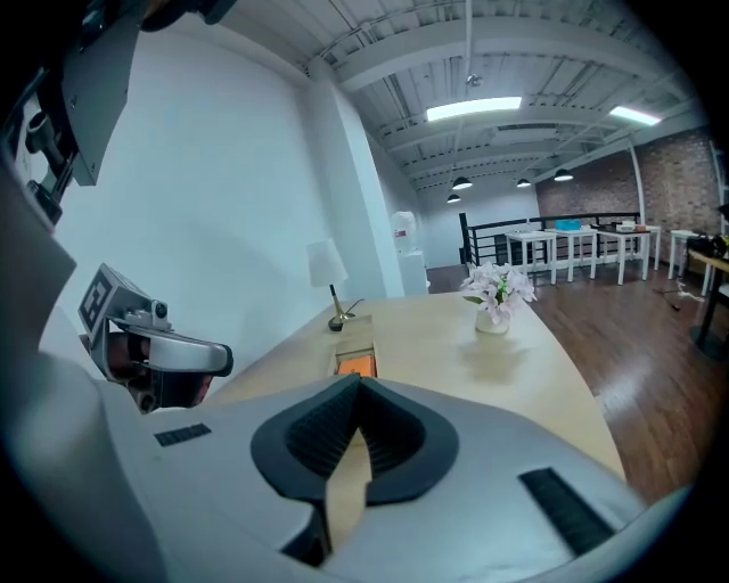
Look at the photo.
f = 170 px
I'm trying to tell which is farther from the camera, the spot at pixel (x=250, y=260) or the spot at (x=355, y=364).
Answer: The spot at pixel (x=250, y=260).
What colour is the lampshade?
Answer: The lampshade is white.
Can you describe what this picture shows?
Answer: A fisheye view past a grey and black gripper shows a wooden table with a lamp, flowers and an open box holding something, in a large room with more tables in the background.
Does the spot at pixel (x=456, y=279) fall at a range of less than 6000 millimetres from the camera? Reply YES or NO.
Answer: YES.
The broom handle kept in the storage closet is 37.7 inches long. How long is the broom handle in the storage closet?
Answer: 37.7 inches
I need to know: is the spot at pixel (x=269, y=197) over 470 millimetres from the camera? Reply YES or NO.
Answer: YES.
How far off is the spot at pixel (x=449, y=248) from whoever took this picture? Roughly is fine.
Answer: 4965 millimetres.
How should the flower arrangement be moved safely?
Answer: Grip it gently by its container and keep it upright so the petals aren't crushed.
